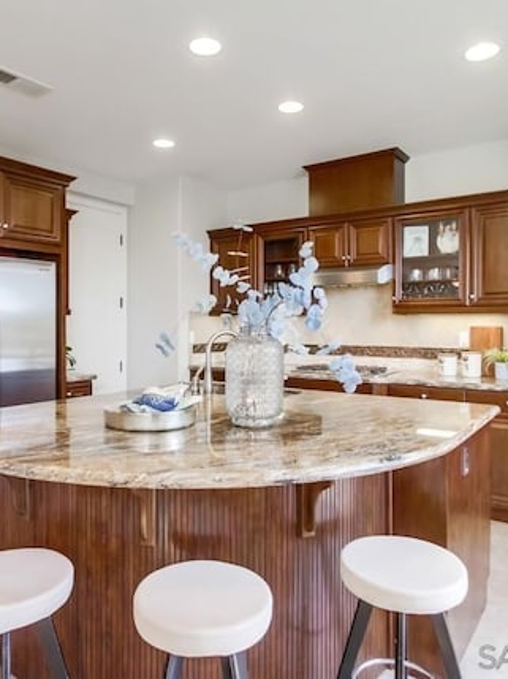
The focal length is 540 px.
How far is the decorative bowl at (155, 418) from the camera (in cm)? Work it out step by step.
Endpoints: (104, 419), (195, 419)
Actual size ≈ 29.6 cm
Size in pixels = 195 - 104 = 91 px
Distance from the camera = focal length · actual size / size in pixels = 540 · 29.6 / 91 = 175.6 cm
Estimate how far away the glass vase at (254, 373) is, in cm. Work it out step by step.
Endpoints: (252, 330), (252, 428)
Actual size ≈ 33.2 cm
Size in pixels = 428 - 330 = 98 px
Distance from the camera = focal length · actual size / size in pixels = 540 · 33.2 / 98 = 182.9 cm
